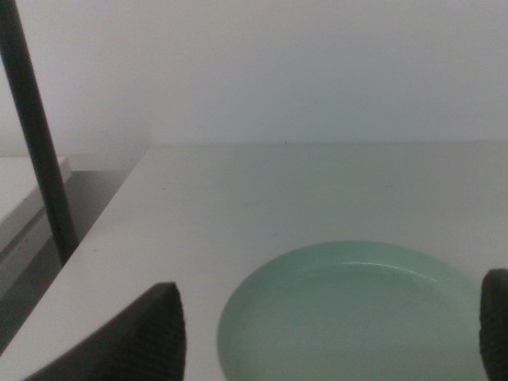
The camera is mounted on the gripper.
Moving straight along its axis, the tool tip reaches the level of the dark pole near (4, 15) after 278 mm.
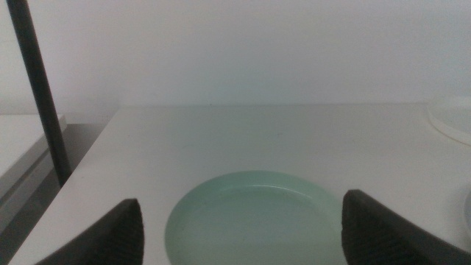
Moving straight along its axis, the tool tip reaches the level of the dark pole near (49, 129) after 298 mm.
